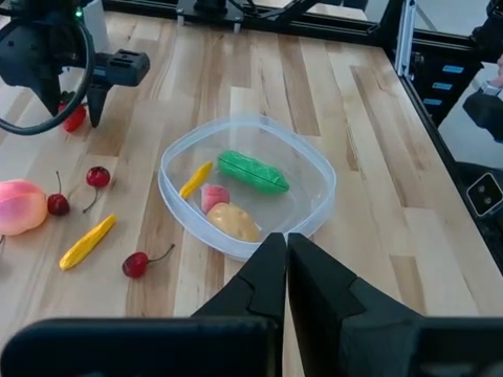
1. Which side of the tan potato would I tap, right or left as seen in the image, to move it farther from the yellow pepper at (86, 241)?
Left.
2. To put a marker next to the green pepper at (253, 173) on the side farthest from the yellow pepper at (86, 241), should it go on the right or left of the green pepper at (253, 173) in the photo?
Right.
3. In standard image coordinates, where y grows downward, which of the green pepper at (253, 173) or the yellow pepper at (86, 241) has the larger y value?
The yellow pepper.
